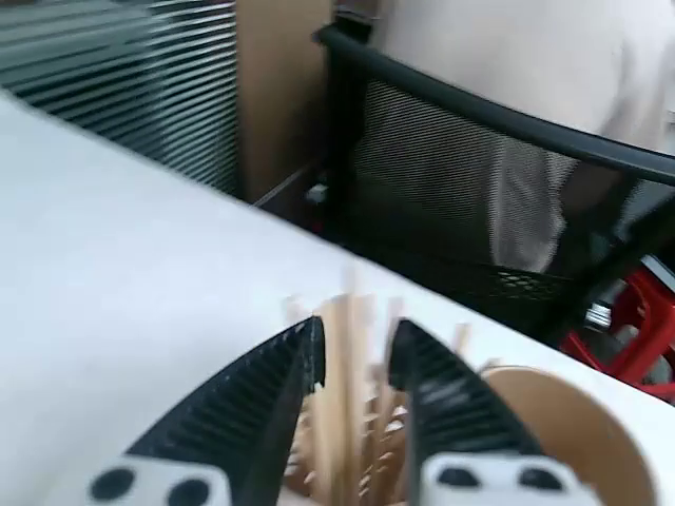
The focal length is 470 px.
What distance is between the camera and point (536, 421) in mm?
210

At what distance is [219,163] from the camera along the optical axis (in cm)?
132.3

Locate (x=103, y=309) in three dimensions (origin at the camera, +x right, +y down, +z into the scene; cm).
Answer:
(-20.7, 4.7, 40.4)

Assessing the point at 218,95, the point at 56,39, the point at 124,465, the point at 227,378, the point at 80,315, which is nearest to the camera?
the point at 124,465

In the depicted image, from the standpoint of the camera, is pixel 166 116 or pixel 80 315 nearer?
pixel 80 315

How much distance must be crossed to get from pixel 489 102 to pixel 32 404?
47.0 cm

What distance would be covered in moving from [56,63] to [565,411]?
0.960 m

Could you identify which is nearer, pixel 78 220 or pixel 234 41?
pixel 78 220

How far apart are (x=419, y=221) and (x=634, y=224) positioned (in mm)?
287

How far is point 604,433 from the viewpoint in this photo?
0.633ft

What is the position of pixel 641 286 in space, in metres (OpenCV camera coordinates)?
(0.760, 0.085, 1.237)

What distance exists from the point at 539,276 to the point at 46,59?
0.890 m

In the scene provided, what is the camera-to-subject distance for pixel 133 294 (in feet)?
1.385

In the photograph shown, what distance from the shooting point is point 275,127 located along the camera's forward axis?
1330mm

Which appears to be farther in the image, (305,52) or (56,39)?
(305,52)

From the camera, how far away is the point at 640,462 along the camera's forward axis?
0.179 meters

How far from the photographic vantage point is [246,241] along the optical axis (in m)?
0.508

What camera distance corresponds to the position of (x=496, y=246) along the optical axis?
27.70 inches

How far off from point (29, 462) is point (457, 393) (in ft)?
1.046

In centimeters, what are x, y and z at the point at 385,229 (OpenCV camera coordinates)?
(6.2, -4.0, 78.6)

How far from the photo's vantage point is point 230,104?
4.143 ft

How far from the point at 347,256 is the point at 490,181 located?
9.14 inches

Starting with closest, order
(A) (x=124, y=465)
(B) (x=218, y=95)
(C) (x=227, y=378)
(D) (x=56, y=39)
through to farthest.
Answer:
(A) (x=124, y=465)
(C) (x=227, y=378)
(D) (x=56, y=39)
(B) (x=218, y=95)
